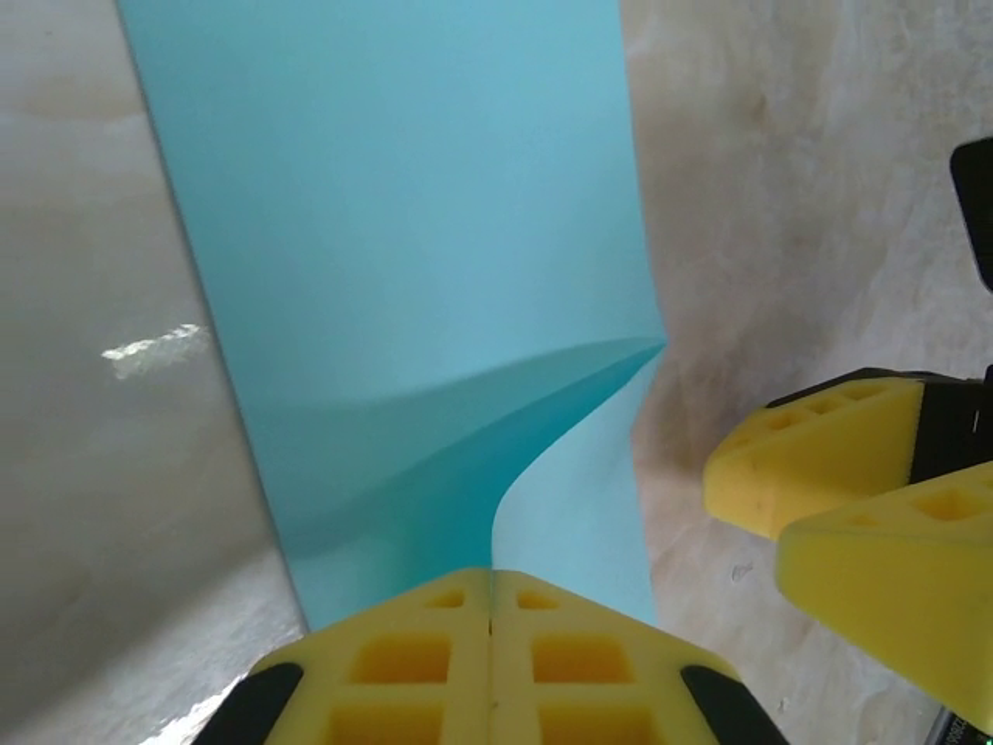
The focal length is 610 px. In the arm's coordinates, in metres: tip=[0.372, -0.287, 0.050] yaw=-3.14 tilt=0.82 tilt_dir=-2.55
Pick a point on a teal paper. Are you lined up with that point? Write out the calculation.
Teal paper: pixel (405, 179)
Going straight down, the gripper lands at: (381, 550)
Error right in the image ≈ 0.004 m
Error up in the image ≈ 0.071 m
Image right, in the arm's axes = (cos(yaw), sin(yaw)) = (cos(-3.14), sin(-3.14)) = (-1.000, -0.002)
Image up, in the arm's axes = (-sin(yaw), cos(yaw)) = (0.002, -1.000)
Move = error right × image right + error up × image up = 0.004 × (-1.000, -0.002) + 0.071 × (0.002, -1.000) = (-0.004, -0.071) m
Target = tip + move = (0.372, -0.287) + (-0.004, -0.071) = (0.368, -0.358) m
Length of the move = √((-0.004)² + (-0.071)²) = 0.071 m
Lined up (within 0.02 m)? 0.071 ≥ 0.02, so no
